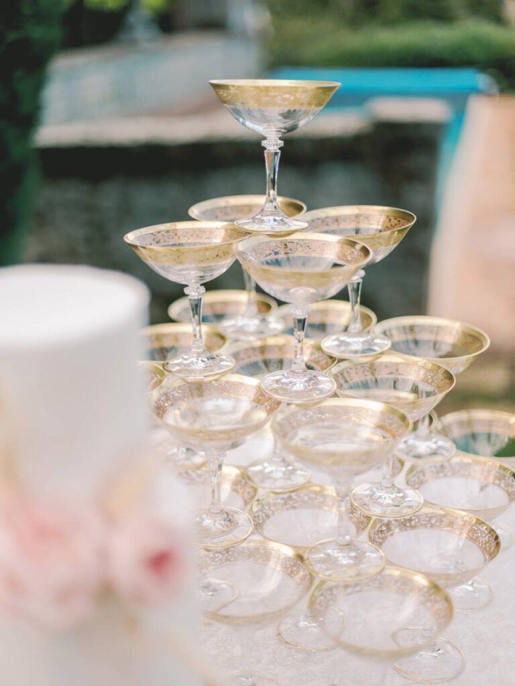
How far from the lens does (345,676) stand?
847 mm

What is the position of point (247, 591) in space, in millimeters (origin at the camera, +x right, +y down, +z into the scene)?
(-10, 257, 812)

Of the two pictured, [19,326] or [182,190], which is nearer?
[19,326]

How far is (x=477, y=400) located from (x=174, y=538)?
236 centimetres

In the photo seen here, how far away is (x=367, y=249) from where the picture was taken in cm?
90

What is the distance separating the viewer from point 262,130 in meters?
1.02

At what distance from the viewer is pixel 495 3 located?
32.4 feet

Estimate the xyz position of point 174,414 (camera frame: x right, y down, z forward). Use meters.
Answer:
(-0.09, 0.08, 0.89)

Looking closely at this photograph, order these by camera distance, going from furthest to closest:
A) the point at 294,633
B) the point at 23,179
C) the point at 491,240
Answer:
the point at 491,240 > the point at 23,179 > the point at 294,633

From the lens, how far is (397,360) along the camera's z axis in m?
1.01

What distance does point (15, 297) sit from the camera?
558 millimetres

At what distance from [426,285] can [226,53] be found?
296 inches

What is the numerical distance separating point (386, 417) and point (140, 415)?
337 millimetres

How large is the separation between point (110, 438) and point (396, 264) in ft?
8.74

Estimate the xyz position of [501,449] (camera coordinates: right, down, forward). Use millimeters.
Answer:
(340, 149, 1094)

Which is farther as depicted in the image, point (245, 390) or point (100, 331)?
point (245, 390)

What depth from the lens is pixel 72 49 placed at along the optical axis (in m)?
6.74

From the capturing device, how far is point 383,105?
303 centimetres

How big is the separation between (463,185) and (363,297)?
3116mm

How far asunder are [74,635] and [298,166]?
8.76ft

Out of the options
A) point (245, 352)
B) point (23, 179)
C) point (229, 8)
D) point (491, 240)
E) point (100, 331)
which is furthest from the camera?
point (229, 8)

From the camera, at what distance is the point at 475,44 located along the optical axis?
322 inches
